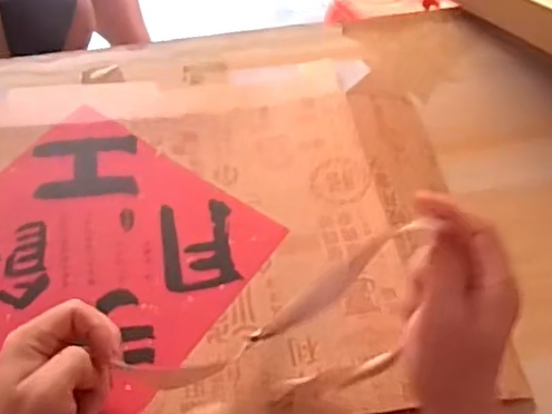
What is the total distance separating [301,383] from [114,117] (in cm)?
30.6

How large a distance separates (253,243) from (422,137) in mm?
203

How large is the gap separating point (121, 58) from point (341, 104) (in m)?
0.231

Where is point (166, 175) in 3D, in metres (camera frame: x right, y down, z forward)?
(-0.099, -0.028, 0.610)

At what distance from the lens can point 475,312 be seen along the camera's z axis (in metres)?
0.428

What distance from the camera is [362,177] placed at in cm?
61.3

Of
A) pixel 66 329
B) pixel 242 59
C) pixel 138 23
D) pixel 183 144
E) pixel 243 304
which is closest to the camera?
pixel 66 329

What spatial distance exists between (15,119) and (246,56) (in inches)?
9.50

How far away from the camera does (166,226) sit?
0.578m

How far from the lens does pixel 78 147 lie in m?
0.615

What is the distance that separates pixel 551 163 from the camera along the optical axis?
670 mm

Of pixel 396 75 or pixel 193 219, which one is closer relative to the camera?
pixel 193 219

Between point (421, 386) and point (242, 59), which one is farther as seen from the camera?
point (242, 59)

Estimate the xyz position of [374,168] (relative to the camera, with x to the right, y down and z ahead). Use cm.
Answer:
(8.6, -3.4, 62.2)

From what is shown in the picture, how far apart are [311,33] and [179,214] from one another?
27.2 cm

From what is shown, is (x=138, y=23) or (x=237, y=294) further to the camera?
(x=138, y=23)

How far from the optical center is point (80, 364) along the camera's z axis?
0.417m

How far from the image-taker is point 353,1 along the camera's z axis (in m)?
1.258

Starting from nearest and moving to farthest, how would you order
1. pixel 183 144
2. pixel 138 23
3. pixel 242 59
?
1. pixel 183 144
2. pixel 242 59
3. pixel 138 23

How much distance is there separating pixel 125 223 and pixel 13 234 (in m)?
0.094

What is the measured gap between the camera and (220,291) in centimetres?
54.9

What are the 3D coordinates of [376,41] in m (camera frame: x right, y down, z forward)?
(0.104, -0.174, 0.741)

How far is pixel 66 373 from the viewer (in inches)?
16.06
